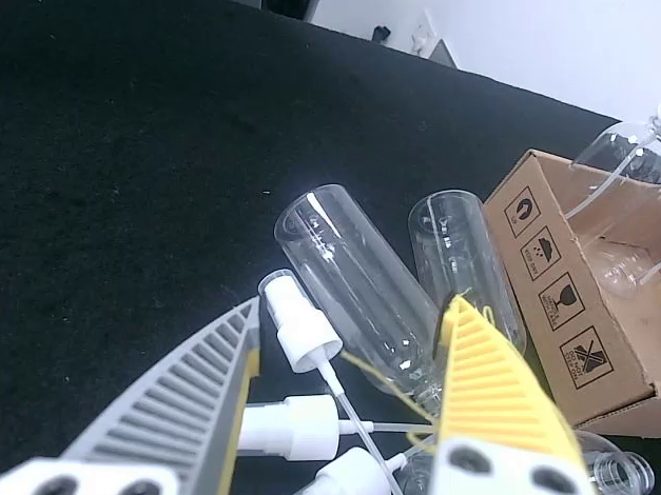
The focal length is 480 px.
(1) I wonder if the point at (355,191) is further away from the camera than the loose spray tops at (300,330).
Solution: Yes.
